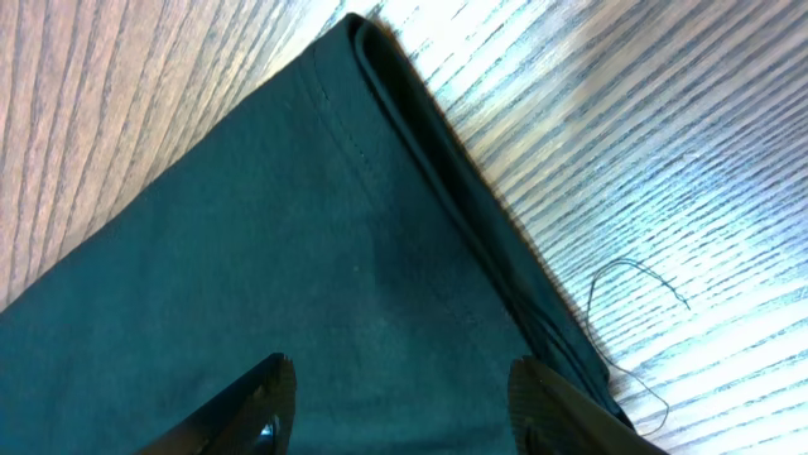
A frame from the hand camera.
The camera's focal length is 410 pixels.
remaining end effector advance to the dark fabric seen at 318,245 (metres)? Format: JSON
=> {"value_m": 0.073}
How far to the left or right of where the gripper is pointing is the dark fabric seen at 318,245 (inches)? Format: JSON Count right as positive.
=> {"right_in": -1.3}
